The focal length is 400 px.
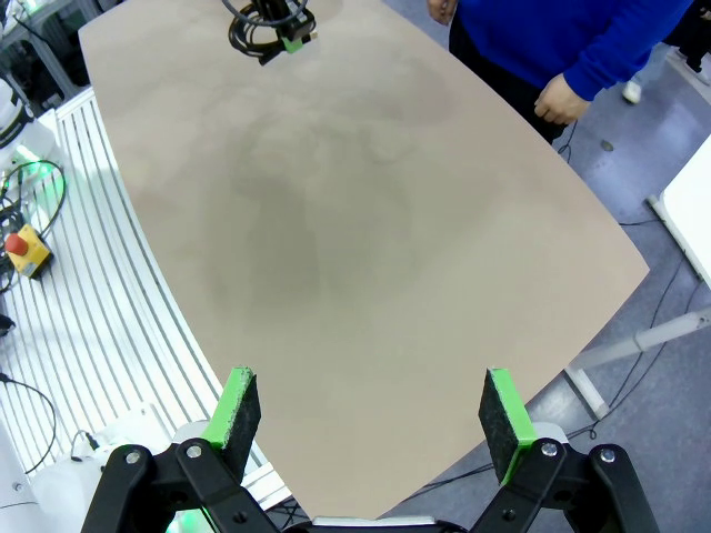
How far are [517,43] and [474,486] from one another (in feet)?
4.277

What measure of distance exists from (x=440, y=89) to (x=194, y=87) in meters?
0.421

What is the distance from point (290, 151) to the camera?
0.560 meters

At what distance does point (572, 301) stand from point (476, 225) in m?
0.170

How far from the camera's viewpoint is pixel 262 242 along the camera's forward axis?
51.1 centimetres

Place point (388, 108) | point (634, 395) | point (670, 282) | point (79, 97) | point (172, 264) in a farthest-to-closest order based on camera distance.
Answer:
1. point (670, 282)
2. point (634, 395)
3. point (79, 97)
4. point (388, 108)
5. point (172, 264)

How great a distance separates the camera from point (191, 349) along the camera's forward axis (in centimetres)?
59.6

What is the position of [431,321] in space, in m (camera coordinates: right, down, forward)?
(0.092, 0.056, 0.480)

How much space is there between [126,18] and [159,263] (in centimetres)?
69.4

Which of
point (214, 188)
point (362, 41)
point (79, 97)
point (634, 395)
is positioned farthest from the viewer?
point (634, 395)

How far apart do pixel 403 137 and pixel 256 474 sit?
0.546 metres

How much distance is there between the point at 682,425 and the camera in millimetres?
1212

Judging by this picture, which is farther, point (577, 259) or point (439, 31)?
point (439, 31)

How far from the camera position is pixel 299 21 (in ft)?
1.280

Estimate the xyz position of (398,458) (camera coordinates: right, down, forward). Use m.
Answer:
(0.048, 0.208, 0.425)

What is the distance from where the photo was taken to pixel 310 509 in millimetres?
402

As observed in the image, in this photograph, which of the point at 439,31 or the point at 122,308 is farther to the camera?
the point at 439,31

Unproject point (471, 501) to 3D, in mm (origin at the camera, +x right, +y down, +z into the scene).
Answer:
(393, 770, 1181)

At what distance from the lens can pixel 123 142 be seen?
56.8cm

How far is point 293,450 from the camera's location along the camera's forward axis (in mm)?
425

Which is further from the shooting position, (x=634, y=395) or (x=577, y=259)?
(x=634, y=395)

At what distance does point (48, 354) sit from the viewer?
1.925ft

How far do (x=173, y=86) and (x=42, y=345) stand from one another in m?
0.545
